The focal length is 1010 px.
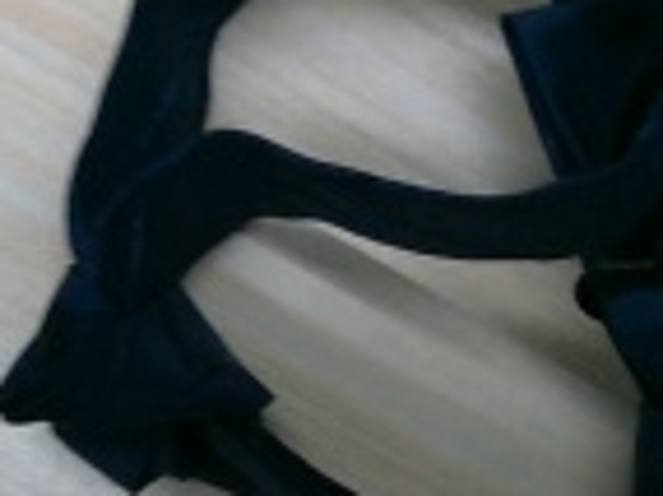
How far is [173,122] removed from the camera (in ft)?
0.355

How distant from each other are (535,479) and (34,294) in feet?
0.204

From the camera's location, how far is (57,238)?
118mm

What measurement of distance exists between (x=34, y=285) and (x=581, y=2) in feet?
0.227

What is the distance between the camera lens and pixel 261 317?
0.117 m

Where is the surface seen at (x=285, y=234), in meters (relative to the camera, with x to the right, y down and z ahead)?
(-0.005, -0.002, 0.116)

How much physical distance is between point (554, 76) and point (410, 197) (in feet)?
0.072

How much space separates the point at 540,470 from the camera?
11.5 centimetres

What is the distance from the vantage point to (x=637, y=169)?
3.71 inches

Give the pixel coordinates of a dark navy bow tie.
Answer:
(595, 298)

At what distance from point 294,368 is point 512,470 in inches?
1.08

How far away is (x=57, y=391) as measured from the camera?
0.333ft

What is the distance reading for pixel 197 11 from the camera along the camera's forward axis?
0.111 metres

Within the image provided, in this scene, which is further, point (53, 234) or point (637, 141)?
point (53, 234)

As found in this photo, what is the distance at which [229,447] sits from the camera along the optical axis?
0.342ft

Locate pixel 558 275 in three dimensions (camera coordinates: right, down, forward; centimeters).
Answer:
(2.5, 0.3, 11.5)
